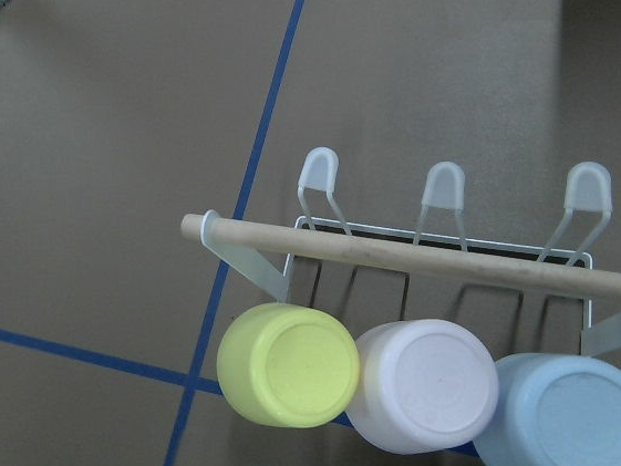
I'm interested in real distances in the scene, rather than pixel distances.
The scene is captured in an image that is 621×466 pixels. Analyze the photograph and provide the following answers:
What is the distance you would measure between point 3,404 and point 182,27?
0.411 meters

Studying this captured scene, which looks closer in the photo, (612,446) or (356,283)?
(612,446)

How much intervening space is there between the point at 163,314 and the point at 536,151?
13.63 inches

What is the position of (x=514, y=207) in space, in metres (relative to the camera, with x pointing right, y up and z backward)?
(0.164, 0.021, -0.414)

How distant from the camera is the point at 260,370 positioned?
0.246m

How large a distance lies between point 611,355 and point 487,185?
0.508 ft

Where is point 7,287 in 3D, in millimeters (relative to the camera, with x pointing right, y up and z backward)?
(-292, -52, -491)

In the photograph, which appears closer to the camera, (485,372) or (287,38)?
(485,372)

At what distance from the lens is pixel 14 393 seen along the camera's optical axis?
452mm

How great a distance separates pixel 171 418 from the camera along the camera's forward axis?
0.416 meters

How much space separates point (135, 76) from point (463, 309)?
1.333ft

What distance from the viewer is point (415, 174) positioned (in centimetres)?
44.1

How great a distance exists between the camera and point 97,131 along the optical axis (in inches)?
20.87

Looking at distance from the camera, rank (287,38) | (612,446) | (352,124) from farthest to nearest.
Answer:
(287,38)
(352,124)
(612,446)

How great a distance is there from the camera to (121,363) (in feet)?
1.446

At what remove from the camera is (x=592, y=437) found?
0.214m

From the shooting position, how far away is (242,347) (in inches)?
10.51

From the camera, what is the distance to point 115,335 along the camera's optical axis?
0.450m

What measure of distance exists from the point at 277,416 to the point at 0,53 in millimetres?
582

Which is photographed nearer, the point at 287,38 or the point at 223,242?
the point at 223,242

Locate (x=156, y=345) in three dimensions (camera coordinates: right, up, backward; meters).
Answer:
(-0.132, -0.097, -0.439)

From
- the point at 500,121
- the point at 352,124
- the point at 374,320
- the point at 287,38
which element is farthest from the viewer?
the point at 287,38

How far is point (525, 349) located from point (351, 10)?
35.6 cm
